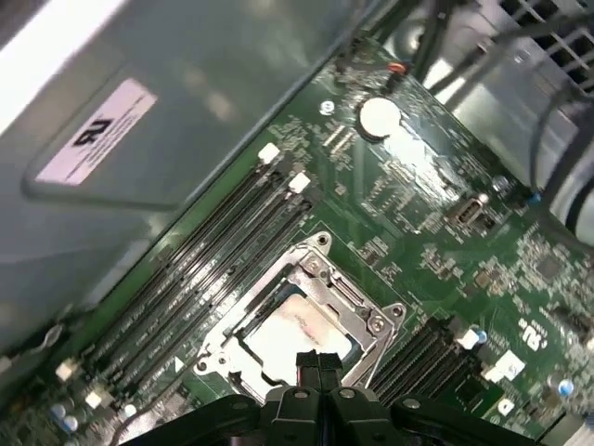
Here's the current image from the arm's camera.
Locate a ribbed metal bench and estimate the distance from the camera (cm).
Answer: Not visible.
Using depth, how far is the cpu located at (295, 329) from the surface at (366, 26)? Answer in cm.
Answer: 16.9
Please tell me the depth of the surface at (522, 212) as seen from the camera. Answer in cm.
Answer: 19.8
